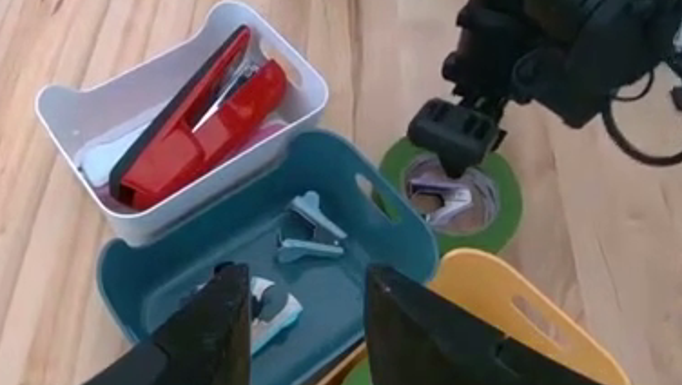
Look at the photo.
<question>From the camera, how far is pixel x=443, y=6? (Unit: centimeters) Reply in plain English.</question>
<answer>The distance from the camera to pixel x=443, y=6 is 65.2 centimeters.</answer>
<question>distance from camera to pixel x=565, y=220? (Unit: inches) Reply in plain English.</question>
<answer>In camera coordinates, pixel x=565, y=220 has a depth of 21.0 inches.</answer>
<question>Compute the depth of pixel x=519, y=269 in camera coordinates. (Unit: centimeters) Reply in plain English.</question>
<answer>The camera sees pixel x=519, y=269 at a depth of 50.2 centimeters.</answer>
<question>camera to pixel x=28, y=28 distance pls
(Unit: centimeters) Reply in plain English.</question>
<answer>Looking through the camera, pixel x=28, y=28 is about 54.6 centimeters away.</answer>
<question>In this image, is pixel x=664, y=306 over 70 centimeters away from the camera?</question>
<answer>no</answer>
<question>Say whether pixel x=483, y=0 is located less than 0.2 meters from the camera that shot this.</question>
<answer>no</answer>
